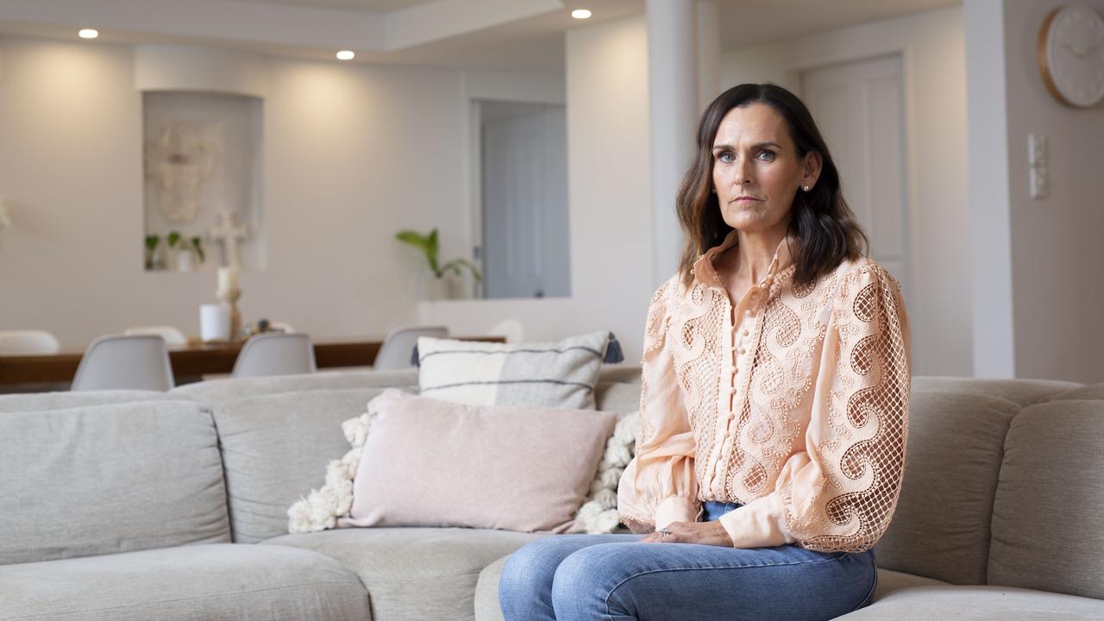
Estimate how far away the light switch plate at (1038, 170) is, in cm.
450.8
